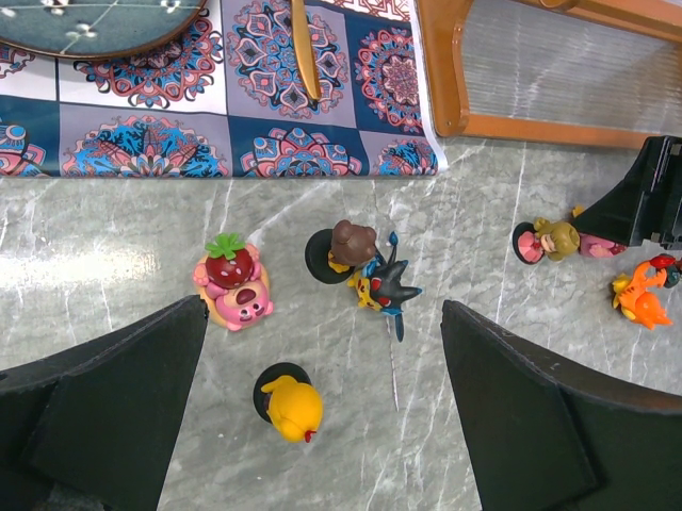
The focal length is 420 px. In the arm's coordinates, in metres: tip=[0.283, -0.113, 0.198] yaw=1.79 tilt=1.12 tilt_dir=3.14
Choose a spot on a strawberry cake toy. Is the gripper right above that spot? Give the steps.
Strawberry cake toy: pixel (230, 276)
Where the gripper would land: (239, 321)
Gap right in the picture ≈ -0.011 m
Gap up in the picture ≈ 0.028 m
Picture right, in the arm's axes = (cos(yaw), sin(yaw)) = (cos(1.79), sin(1.79)) = (-0.217, 0.976)
Picture up, in the arm's axes = (-sin(yaw), cos(yaw)) = (-0.976, -0.217)
Move = gap right × picture right + gap up × picture up = -0.011 × (-0.217, 0.976) + 0.028 × (-0.976, -0.217) = (-0.025, -0.017) m
Target = tip + move = (0.283, -0.113) + (-0.025, -0.017) = (0.258, -0.130) m
Distance to move = √((-0.025)² + (-0.017)²) = 0.030 m
Lined up (within 0.02 m)? 0.030 ≥ 0.02, so no
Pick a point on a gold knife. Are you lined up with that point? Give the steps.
Gold knife: pixel (304, 50)
Where the gripper would land: (239, 321)
Gap right in the picture ≈ 0.046 m
Gap up in the picture ≈ 0.238 m
Picture right, in the arm's axes = (cos(yaw), sin(yaw)) = (cos(1.79), sin(1.79)) = (-0.217, 0.976)
Picture up, in the arm's axes = (-sin(yaw), cos(yaw)) = (-0.976, -0.217)
Move = gap right × picture right + gap up × picture up = 0.046 × (-0.217, 0.976) + 0.238 × (-0.976, -0.217) = (-0.242, -0.007) m
Target = tip + move = (0.283, -0.113) + (-0.242, -0.007) = (0.041, -0.120) m
Distance to move = √((-0.242)² + (-0.007)²) = 0.242 m
Lined up (within 0.02 m)? 0.242 ≥ 0.02, so no
